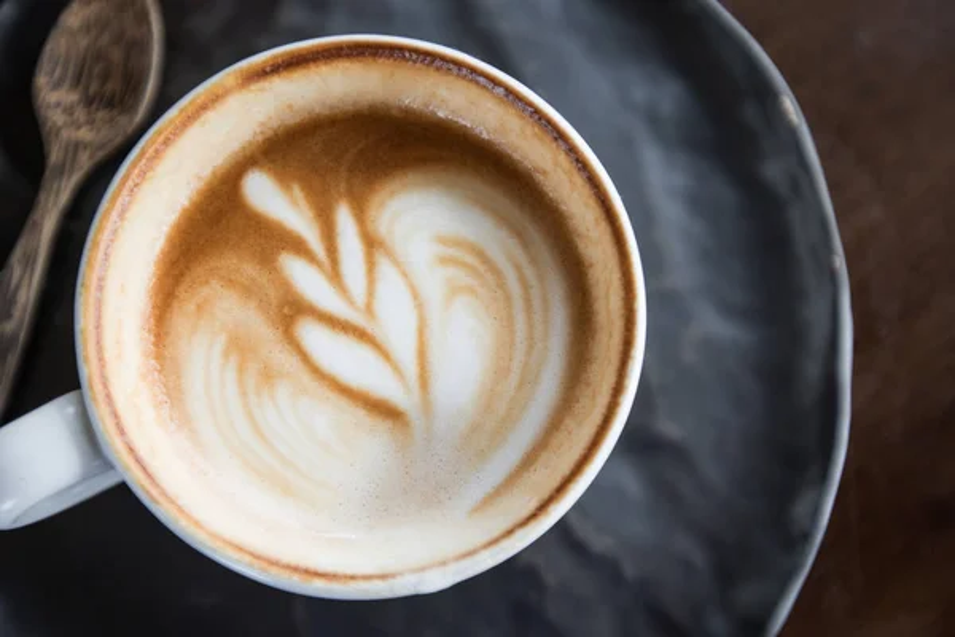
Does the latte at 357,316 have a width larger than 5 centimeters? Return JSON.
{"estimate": true}
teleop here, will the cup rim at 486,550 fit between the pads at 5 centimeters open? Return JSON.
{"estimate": false}
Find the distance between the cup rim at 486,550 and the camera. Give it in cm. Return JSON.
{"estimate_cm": 21.1}
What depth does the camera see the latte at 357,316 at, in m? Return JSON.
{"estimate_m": 0.234}
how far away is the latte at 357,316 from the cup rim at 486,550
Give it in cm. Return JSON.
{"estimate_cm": 4.8}
